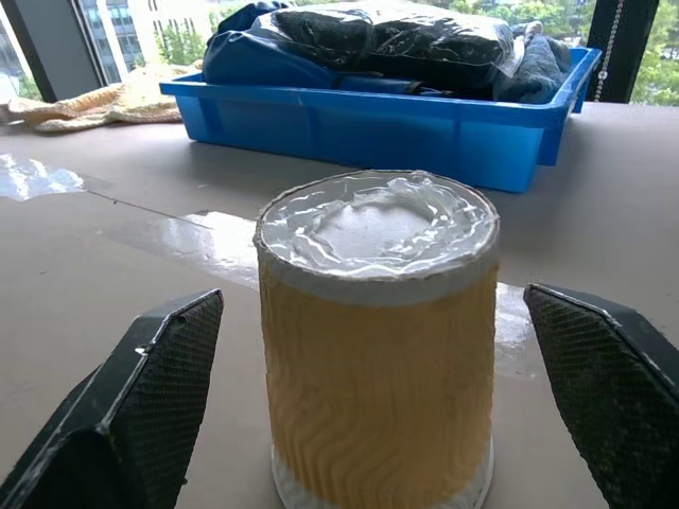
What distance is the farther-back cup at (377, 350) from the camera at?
~84mm
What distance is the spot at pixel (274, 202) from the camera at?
~110mm
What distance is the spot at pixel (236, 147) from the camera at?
~403mm
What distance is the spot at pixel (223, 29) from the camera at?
~385mm
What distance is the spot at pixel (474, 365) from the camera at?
~95mm
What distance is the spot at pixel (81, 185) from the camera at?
~347mm
